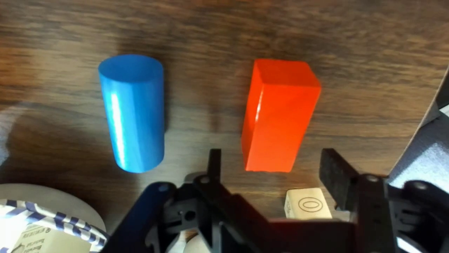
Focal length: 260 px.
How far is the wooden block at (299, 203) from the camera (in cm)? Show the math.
Real size ~ 3.3 cm
Endpoints: (284, 204), (326, 203)
Apparent size = sqrt((326 - 284)**2 + (204 - 203)**2) = 42 px
Distance from the camera = focal length * real size / apparent size = 260 * 3.3 / 42 = 20.4 cm
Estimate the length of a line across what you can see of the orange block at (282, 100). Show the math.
Real size ~ 6.2 cm
Endpoints: (270, 171), (290, 61)
Apparent size = sqrt((290 - 270)**2 + (171 - 61)**2) = 112 px
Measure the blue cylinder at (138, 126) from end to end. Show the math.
Real size ~ 6.5 cm
Endpoints: (128, 54), (145, 171)
Apparent size = sqrt((145 - 128)**2 + (171 - 54)**2) = 118 px
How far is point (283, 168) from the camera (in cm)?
14.8
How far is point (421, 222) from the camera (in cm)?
11.3
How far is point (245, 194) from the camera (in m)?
0.219
